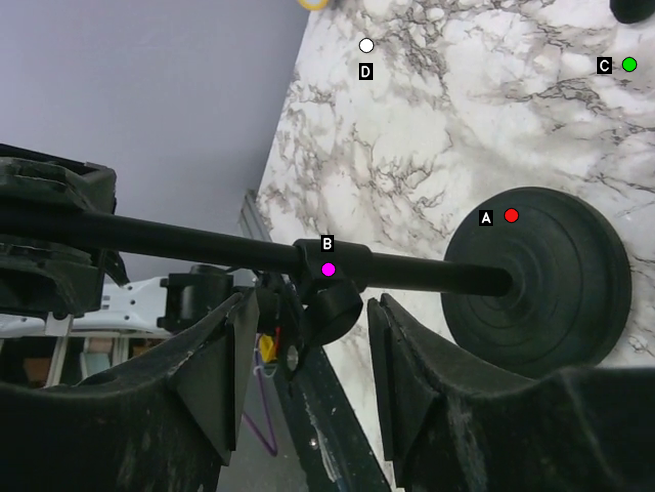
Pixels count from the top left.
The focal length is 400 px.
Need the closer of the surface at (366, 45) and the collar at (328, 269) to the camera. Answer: The collar at (328, 269).
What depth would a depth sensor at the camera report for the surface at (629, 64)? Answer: 196 millimeters.
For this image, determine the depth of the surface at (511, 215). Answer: 223 millimeters.
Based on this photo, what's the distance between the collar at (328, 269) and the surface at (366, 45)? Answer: 355 millimeters.
